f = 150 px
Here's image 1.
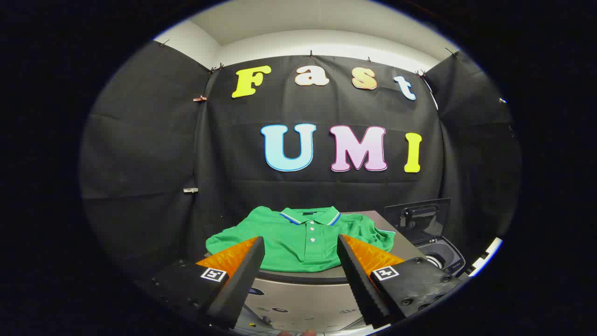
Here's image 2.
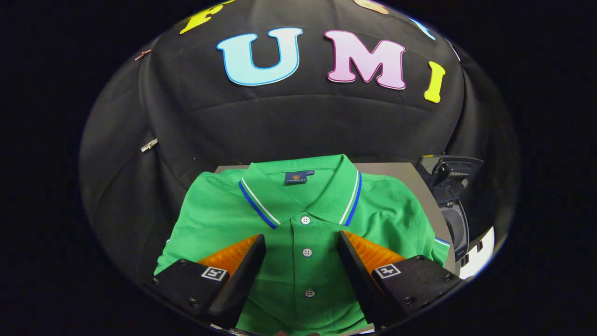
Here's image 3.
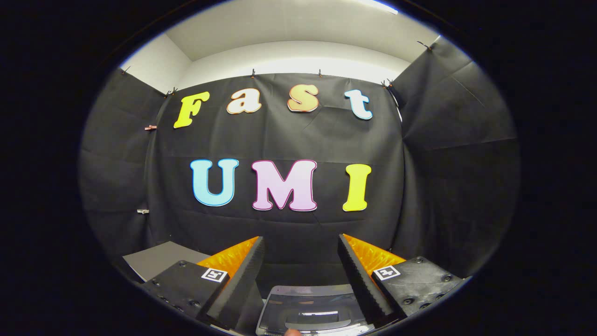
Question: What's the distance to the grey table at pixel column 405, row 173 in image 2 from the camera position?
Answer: Approx. 0.223 m.

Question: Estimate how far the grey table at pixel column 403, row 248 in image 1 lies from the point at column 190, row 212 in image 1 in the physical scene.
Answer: Approx. 1.099 m.

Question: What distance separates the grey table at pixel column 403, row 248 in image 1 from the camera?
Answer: Approx. 0.224 m.

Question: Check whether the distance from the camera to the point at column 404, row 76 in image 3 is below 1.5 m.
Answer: Yep.

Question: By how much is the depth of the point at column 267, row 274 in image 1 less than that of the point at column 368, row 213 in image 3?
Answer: 0.624 m.

